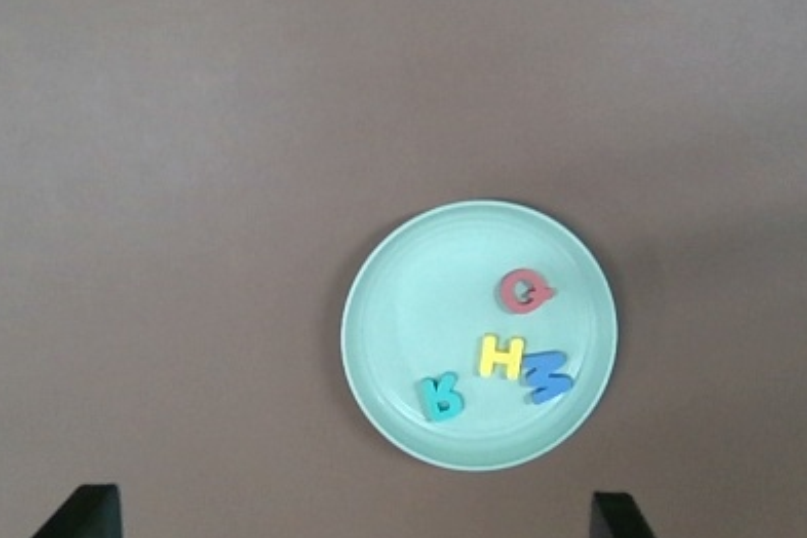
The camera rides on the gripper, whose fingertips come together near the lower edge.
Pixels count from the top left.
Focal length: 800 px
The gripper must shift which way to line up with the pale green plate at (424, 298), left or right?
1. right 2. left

1

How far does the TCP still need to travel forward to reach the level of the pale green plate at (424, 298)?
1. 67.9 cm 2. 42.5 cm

2

